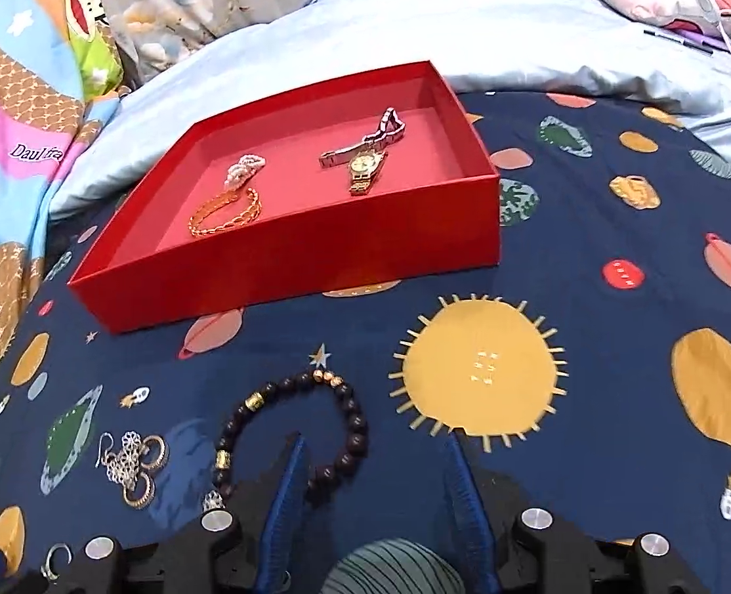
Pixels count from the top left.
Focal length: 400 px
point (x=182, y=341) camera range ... 8.2 inches
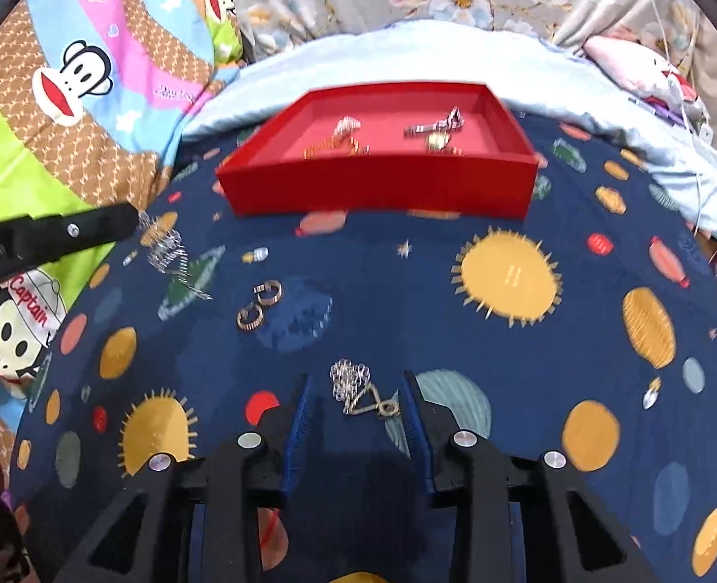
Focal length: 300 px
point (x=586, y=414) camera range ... 4.3 inches
